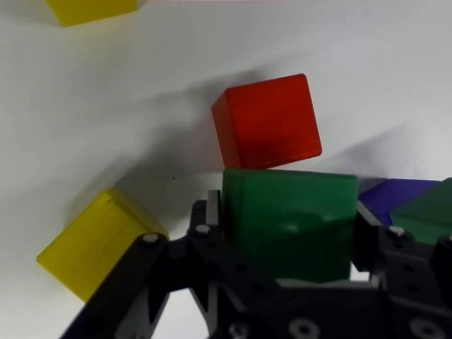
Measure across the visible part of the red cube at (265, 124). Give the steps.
True size ≈ 6.2 cm
Edge pixels: (218, 134), (314, 114)
Size in the image = sqrt((314 - 218)^2 + (134 - 114)^2) = 98 px
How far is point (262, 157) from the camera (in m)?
0.183
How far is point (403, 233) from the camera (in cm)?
12.1
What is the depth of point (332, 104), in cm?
24.5
